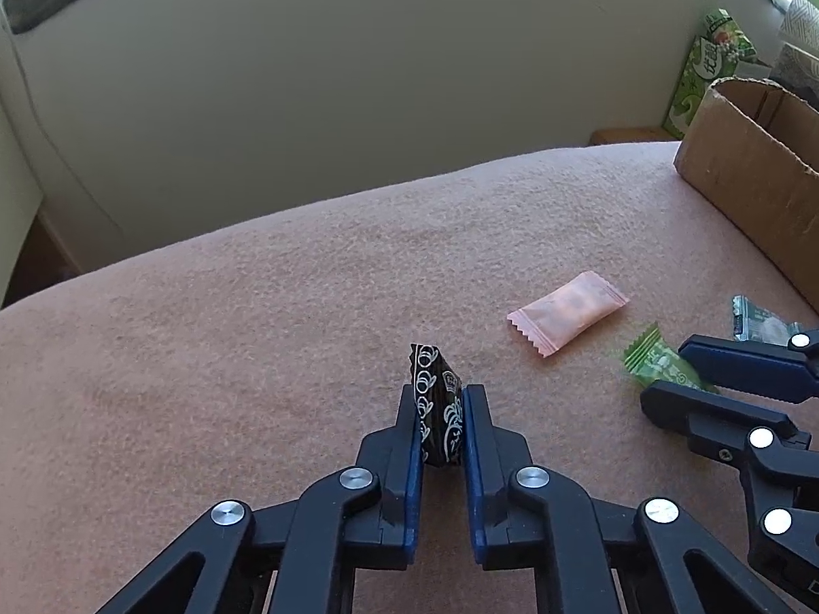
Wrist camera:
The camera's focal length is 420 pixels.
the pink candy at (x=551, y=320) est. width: 1.9 centimeters
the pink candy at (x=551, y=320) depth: 14.9 centimeters
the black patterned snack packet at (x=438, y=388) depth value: 10.2 centimeters
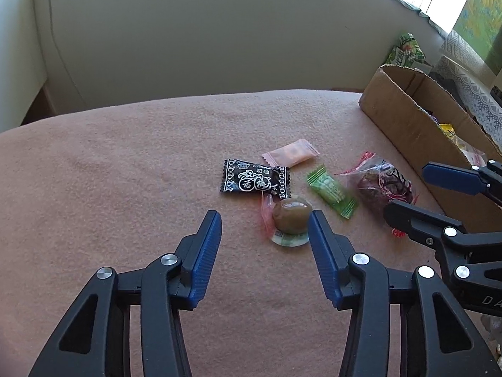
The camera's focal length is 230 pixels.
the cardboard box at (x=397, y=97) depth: 20.9 centimeters
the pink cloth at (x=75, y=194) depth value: 12.4 centimeters
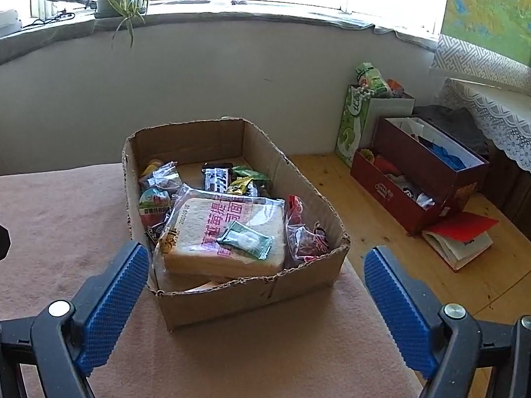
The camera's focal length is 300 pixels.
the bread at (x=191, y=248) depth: 24.9 centimeters
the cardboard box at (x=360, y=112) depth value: 84.5 centimeters
